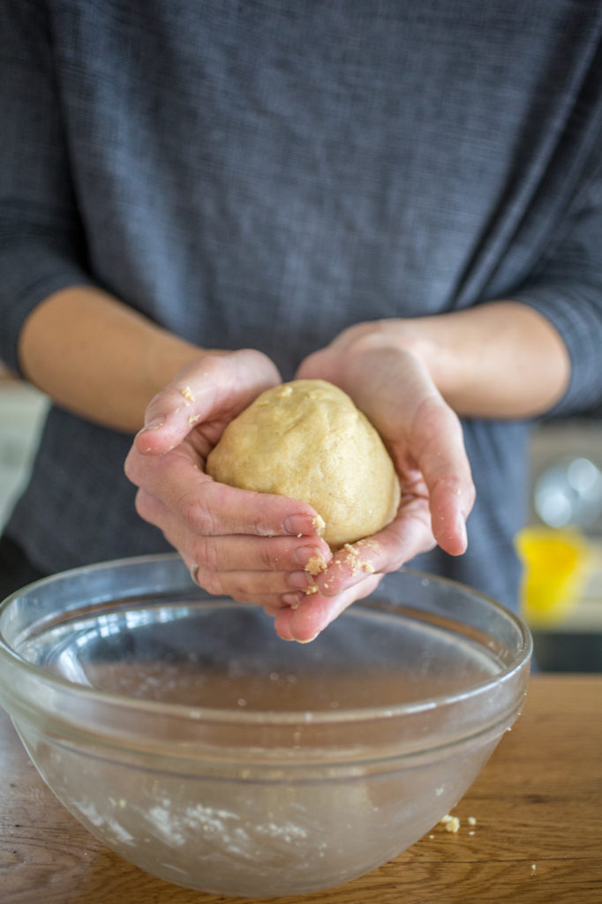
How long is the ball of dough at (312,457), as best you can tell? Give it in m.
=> about 0.095 meters
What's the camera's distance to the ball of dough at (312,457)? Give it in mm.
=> about 630 millimeters
